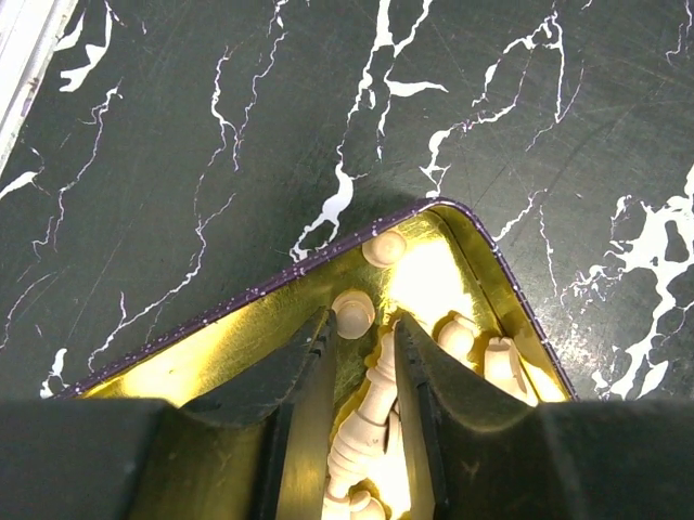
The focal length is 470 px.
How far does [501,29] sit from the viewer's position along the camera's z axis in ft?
0.577

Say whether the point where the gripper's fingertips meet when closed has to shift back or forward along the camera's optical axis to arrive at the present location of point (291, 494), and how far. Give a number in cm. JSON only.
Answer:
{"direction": "back", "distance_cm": 7.9}

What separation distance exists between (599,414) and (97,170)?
0.629 feet

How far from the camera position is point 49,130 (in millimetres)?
180

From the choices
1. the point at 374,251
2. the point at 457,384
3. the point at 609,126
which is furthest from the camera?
the point at 609,126

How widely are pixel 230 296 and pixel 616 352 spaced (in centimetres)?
15.4

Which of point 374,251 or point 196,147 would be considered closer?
point 374,251

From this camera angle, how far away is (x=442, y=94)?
17.8 centimetres

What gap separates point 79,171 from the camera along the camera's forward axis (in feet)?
0.594

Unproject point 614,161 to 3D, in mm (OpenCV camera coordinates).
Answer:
(105, -39, 178)

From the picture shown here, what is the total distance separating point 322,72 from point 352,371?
0.372 feet

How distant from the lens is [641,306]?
181 mm

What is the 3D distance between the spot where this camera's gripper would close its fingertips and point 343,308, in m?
0.020

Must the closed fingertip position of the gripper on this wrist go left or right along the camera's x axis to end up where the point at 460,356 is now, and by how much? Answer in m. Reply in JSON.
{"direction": "right", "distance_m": 0.036}

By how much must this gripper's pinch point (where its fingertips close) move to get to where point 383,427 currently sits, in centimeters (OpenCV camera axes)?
(0.8, 4.1, 1.8)

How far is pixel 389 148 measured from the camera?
0.587 ft

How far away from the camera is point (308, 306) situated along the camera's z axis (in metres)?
0.178

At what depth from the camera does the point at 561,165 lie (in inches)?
7.02

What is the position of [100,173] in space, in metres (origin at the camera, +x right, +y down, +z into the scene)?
(-0.093, -0.032, 0.181)

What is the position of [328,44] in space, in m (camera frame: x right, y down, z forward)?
(-0.007, -0.081, 0.177)

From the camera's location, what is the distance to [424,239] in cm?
17.6

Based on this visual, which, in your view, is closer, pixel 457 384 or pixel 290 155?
pixel 457 384

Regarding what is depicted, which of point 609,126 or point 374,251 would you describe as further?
point 609,126

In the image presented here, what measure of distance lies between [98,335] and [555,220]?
18.3 centimetres

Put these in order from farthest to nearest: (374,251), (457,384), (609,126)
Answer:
(609,126) → (374,251) → (457,384)

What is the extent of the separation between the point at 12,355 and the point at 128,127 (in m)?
0.099

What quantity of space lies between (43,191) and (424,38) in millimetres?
155
